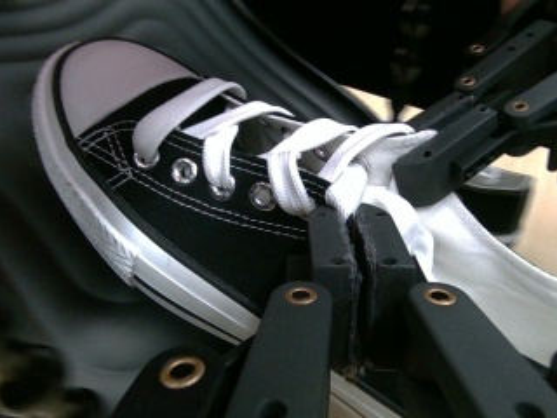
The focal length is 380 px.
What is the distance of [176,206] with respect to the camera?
12.1 cm

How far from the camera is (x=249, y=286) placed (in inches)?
4.40

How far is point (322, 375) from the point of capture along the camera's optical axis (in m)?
0.05

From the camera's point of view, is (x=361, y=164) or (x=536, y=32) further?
(x=536, y=32)

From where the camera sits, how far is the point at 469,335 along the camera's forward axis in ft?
0.19

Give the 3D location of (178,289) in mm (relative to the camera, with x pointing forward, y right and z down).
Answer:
(128, -33, 27)

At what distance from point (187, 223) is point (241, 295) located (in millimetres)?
29

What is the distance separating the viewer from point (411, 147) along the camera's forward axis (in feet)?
0.39

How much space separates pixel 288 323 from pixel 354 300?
0.073ft

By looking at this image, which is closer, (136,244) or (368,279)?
(368,279)

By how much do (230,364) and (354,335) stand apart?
33 mm

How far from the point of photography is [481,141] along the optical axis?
0.13m

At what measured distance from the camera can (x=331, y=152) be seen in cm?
12.7

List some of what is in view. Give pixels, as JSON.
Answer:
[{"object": "lace", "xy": [350, 187]}]

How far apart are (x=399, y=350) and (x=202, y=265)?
7.4 centimetres

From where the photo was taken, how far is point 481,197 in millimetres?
316

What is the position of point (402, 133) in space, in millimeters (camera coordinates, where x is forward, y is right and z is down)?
(124, 42, -26)
